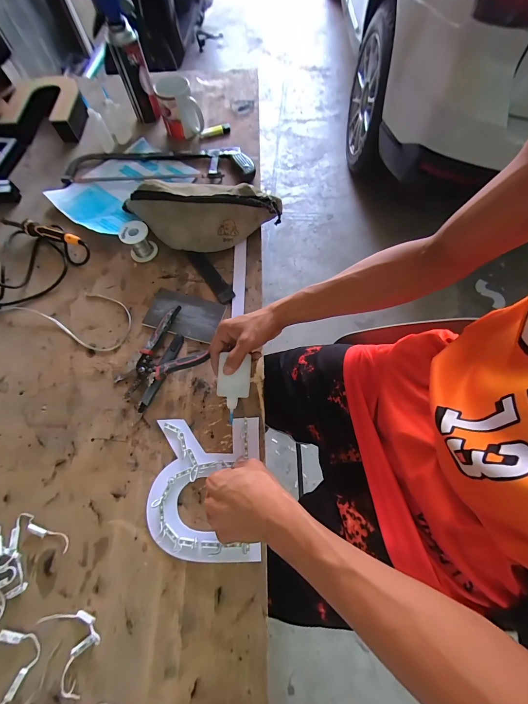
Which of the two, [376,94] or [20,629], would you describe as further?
[376,94]

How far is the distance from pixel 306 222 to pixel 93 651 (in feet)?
5.664

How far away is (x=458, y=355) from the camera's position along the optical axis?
1.149 feet

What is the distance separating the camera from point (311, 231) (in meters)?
1.586

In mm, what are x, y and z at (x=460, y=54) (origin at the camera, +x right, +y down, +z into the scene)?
(576, -879, 824)

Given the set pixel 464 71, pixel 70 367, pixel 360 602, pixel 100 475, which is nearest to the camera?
pixel 360 602

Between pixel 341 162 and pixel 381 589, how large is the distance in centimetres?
211.5

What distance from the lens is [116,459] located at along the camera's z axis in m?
0.428

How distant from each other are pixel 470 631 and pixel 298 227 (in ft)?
5.386

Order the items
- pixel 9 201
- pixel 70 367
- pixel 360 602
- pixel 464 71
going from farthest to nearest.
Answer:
pixel 464 71, pixel 9 201, pixel 70 367, pixel 360 602

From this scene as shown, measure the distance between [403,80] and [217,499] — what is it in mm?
1511

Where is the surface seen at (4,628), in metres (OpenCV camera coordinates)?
(-0.317, 0.337, 0.351)

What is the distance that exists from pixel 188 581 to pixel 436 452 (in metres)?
0.348

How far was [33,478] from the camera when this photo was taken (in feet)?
1.375

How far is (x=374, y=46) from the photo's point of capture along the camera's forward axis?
1.327m

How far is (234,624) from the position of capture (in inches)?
14.05

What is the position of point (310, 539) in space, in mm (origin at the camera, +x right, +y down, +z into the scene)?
(42, 173, 271)

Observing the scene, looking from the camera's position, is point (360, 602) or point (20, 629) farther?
point (20, 629)

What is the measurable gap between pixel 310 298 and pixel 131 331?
322mm

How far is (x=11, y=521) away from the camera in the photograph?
0.398 meters

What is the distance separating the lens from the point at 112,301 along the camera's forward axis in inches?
20.76

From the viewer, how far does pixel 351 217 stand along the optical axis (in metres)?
1.599

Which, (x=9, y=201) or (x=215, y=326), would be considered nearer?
(x=215, y=326)
